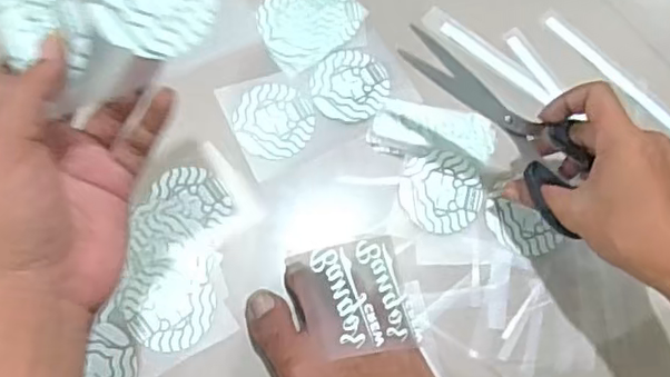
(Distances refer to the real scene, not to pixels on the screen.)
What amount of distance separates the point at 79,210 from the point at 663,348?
0.453 m

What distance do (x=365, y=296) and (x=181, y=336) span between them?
0.143 meters

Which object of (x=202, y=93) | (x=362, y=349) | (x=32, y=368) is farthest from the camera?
(x=202, y=93)

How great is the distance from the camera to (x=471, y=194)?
1.908ft

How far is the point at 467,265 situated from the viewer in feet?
1.862

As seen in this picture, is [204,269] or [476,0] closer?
[204,269]

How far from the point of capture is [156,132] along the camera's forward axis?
1.269 ft

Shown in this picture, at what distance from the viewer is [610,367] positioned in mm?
556

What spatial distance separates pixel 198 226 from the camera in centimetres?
55.9

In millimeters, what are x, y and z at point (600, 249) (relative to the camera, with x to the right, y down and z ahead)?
(183, 42, 494)

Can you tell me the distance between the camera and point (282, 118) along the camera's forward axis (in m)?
0.590

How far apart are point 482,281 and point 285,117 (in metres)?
0.210

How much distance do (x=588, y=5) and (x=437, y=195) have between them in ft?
0.763

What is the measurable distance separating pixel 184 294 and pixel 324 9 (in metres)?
0.275

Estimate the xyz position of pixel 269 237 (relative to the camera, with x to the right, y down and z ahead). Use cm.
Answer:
(-5.2, 3.9, 56.4)

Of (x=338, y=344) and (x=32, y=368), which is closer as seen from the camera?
(x=32, y=368)

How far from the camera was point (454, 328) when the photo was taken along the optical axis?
1.807 ft

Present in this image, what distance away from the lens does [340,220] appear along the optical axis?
0.570 meters

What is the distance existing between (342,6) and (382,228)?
0.204 metres

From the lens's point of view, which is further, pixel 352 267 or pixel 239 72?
pixel 239 72

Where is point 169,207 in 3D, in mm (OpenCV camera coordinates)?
(-133, 15, 559)

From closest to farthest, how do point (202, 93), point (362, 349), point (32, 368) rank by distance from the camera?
point (32, 368) < point (362, 349) < point (202, 93)

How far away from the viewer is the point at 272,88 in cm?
59.6
